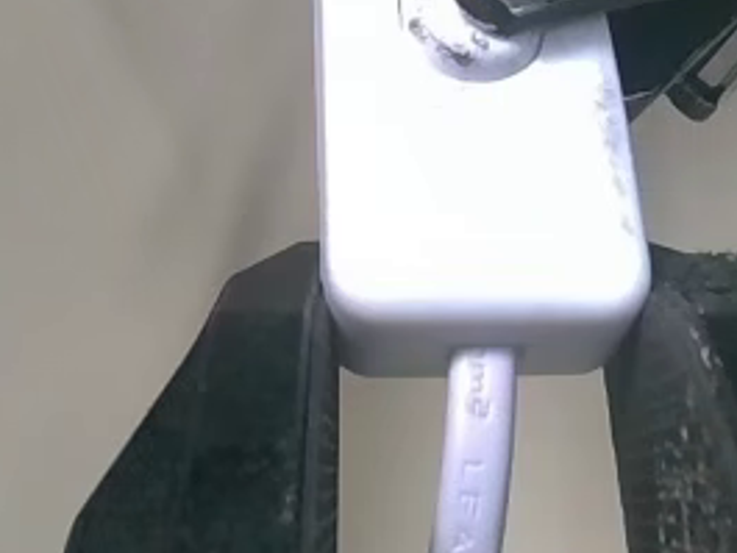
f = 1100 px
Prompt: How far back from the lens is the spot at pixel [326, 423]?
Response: 8.0 centimetres

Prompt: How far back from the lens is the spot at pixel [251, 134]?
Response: 29.3 centimetres

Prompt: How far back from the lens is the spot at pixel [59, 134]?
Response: 28.6 centimetres

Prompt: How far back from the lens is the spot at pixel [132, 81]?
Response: 30.4 centimetres

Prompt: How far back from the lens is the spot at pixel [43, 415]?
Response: 22.4 centimetres

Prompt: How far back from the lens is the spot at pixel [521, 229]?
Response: 8.7 centimetres

